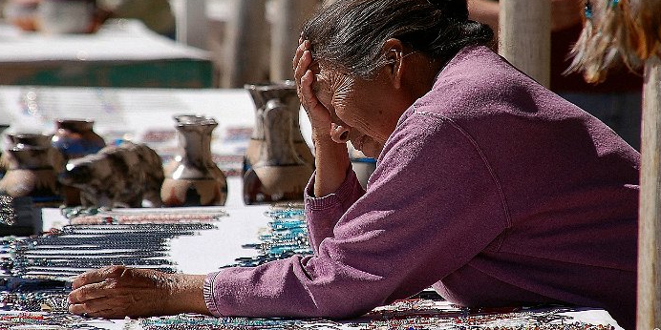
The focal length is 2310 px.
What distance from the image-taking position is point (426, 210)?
4.30 metres

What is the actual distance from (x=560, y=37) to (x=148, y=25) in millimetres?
16016

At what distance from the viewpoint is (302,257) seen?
4.65 meters

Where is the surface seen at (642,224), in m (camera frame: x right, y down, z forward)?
(0.51, 0.10, 3.75)

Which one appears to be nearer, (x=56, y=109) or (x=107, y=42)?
(x=56, y=109)

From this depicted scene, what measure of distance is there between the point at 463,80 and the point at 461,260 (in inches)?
13.9

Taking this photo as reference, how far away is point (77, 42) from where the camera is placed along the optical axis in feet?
52.2

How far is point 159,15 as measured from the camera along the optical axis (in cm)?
2383

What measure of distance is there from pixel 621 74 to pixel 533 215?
381cm

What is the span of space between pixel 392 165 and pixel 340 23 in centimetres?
54

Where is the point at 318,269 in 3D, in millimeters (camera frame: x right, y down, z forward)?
(-23, 204, 4493)

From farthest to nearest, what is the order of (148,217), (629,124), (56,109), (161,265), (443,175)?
1. (56,109)
2. (629,124)
3. (148,217)
4. (161,265)
5. (443,175)

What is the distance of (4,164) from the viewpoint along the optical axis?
8.65 metres

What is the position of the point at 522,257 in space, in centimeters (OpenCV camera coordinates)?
(39, 19, 468)

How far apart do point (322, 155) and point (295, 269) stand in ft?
2.61

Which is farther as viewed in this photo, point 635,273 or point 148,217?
point 148,217

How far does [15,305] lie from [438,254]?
121 centimetres

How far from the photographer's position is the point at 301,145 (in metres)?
7.91

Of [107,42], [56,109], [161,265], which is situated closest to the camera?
[161,265]

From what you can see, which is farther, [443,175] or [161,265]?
[161,265]

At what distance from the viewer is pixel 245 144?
1031 centimetres

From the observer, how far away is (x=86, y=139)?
8.49 metres

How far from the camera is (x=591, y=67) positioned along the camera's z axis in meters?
3.73
